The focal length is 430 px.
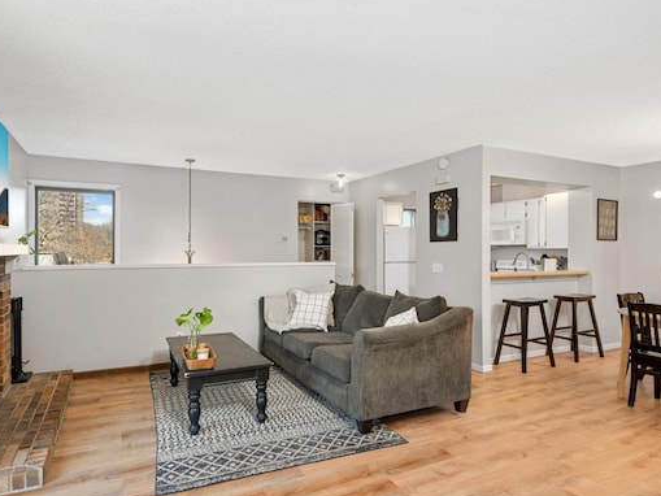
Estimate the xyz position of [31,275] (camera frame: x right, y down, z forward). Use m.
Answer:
(-2.84, 0.27, 3.99)

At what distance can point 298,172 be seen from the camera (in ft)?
20.3

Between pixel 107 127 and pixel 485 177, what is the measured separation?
376cm

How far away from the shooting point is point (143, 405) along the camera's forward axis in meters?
3.46

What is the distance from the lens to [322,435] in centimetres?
293

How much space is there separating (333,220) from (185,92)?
4184 millimetres

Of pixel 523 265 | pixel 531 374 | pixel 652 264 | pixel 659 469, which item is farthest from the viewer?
pixel 523 265

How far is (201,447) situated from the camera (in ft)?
8.95

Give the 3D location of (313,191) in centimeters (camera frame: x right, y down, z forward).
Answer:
(-28, -92, 696)

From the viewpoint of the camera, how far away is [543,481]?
243cm

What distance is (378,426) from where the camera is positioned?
3112 millimetres

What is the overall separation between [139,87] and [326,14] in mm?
1579

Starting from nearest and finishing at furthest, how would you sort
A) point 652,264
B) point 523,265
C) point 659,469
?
point 659,469 < point 652,264 < point 523,265

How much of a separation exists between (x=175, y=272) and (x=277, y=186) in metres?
2.56

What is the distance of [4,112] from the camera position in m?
3.44

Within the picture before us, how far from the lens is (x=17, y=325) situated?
3722 millimetres

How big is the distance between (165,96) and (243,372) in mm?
2083

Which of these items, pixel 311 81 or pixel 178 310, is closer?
pixel 311 81

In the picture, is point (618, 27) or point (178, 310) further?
point (178, 310)

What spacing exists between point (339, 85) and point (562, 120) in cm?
207

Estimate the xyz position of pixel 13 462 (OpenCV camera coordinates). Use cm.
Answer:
(-169, 114, 223)

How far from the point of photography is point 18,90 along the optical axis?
117 inches

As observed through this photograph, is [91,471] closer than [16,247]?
Yes
